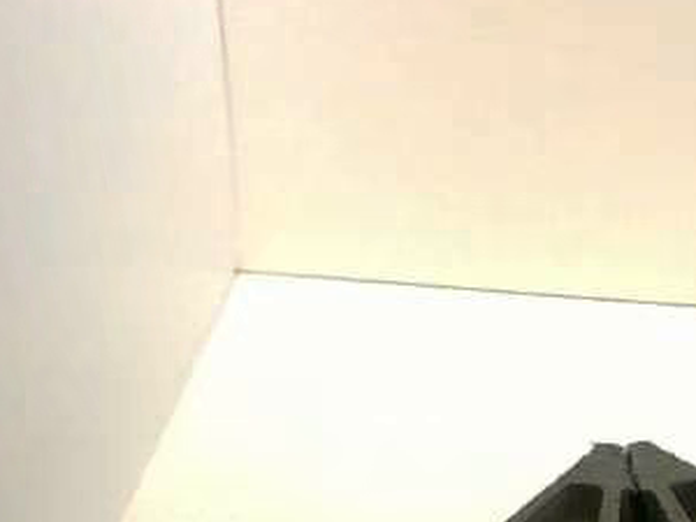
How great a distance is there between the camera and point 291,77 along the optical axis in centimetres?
74.4

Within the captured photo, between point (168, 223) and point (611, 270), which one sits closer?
point (168, 223)

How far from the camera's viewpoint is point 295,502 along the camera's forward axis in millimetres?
617

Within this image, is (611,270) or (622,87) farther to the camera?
(611,270)

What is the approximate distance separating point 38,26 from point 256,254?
356mm

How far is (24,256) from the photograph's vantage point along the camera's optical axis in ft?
1.608

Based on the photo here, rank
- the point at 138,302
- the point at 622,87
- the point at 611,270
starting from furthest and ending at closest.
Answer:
the point at 611,270 > the point at 622,87 > the point at 138,302

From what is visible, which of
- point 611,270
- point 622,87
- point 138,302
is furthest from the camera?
point 611,270

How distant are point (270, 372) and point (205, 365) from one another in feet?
0.150

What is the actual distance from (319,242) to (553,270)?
18.4 cm

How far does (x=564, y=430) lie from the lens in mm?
650

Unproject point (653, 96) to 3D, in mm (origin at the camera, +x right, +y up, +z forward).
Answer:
(213, 117, 685)

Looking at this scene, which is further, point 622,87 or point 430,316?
point 430,316

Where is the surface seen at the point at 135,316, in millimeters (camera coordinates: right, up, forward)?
(-119, -33, 624)

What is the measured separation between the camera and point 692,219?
722mm

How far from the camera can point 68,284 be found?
1.760 feet

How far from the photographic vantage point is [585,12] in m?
0.668

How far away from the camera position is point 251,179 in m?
0.794

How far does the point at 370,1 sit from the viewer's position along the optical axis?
2.305 feet

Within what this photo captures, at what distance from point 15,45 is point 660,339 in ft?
1.554

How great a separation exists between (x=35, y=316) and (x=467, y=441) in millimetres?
278

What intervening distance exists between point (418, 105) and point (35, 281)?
323mm

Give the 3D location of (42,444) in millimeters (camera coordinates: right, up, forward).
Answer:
(-141, -88, 515)
